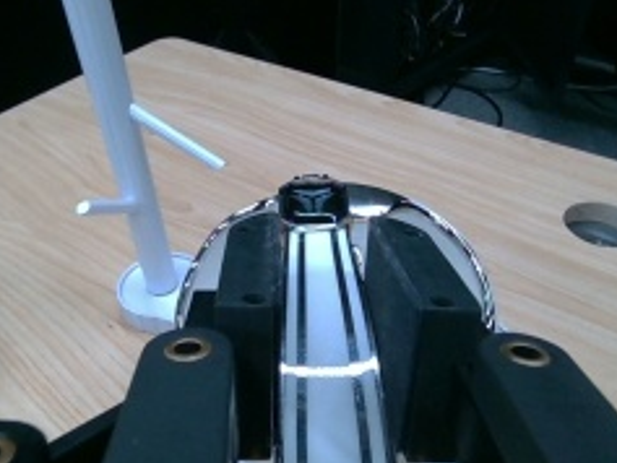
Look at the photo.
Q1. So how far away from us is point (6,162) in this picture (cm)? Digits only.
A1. 50.3

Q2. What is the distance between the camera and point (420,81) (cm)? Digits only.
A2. 178.8

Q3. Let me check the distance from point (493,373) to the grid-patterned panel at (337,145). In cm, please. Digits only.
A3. not in view

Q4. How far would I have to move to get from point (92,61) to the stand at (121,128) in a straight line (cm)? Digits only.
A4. 3.6

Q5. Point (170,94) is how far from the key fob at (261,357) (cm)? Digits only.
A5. not in frame

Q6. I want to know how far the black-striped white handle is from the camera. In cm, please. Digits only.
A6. 8.3

